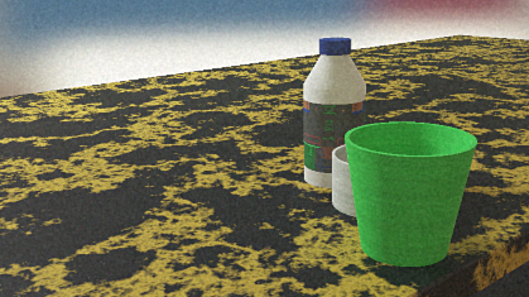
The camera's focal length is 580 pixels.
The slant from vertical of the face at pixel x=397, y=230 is 9 deg.
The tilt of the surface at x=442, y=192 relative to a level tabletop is 81 deg.
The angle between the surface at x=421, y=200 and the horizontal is 81 deg.
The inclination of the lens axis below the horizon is 17 deg.
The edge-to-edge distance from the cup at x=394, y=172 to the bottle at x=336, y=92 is 85 mm.
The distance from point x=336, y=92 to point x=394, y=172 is 168 mm.
